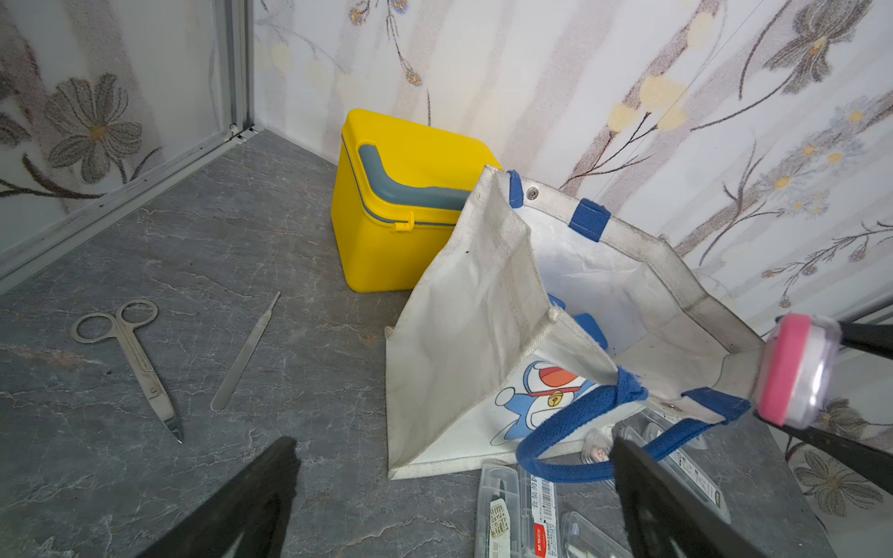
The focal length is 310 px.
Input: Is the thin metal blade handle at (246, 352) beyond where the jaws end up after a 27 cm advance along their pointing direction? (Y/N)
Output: N.
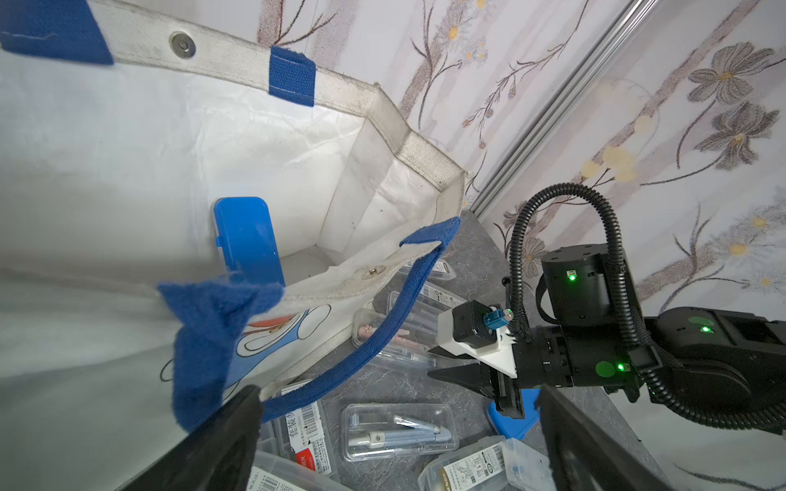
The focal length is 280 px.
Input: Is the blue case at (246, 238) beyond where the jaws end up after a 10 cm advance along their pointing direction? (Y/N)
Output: Y.
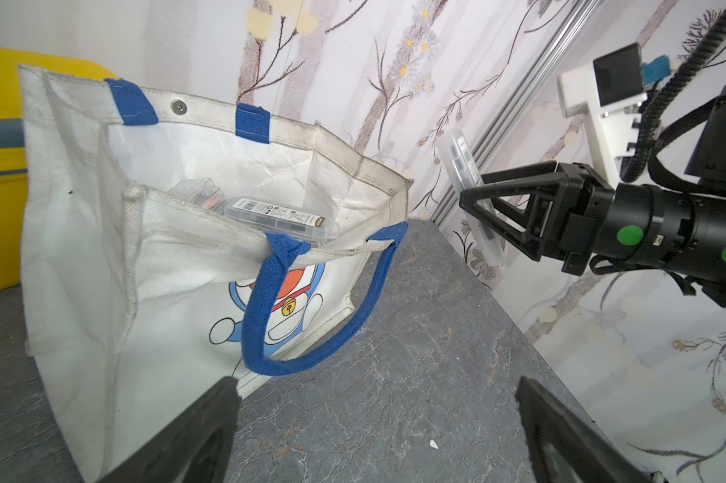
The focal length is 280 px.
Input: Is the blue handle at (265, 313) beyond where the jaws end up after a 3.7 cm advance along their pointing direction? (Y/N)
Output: Y.
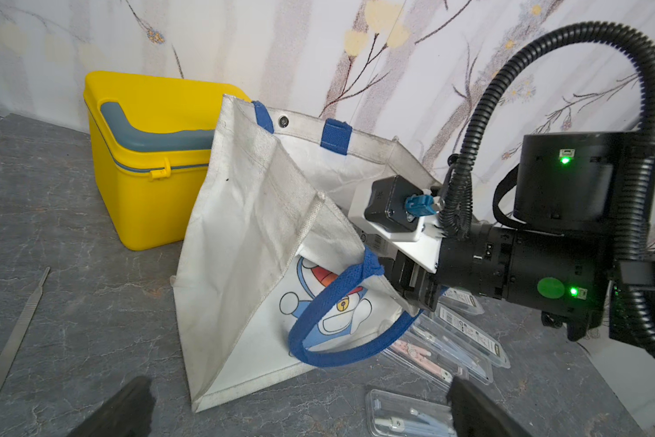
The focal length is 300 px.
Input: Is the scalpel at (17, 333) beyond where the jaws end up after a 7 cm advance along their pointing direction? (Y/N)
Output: Y.
